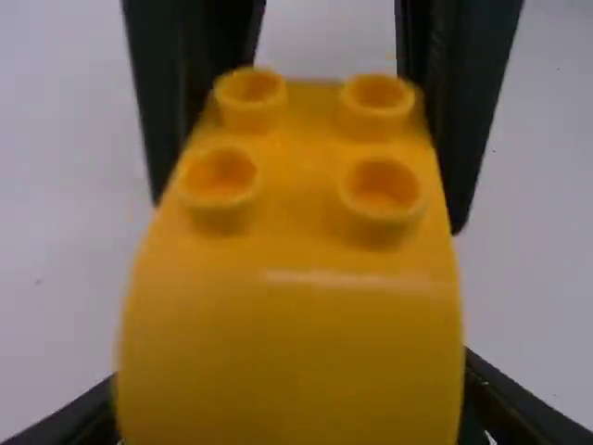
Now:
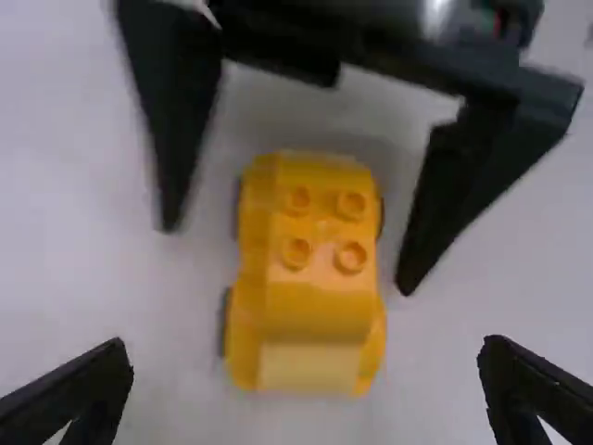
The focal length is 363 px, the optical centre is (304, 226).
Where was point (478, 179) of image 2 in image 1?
moved
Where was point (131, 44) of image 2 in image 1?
moved
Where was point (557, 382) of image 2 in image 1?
on the gripper
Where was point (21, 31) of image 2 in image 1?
out of view
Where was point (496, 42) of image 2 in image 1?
out of view
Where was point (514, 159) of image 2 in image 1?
moved
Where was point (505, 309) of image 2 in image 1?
out of view
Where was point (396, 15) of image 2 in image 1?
out of view
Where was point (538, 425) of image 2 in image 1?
on the gripper
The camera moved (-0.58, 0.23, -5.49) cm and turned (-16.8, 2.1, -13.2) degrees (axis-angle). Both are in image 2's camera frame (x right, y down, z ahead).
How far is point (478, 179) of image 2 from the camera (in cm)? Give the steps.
In image 1: it moved, so can't triangulate
Depth ≈ 11.4 cm
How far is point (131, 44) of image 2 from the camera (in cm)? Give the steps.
In image 1: it moved, so can't triangulate
Depth ≈ 10.2 cm
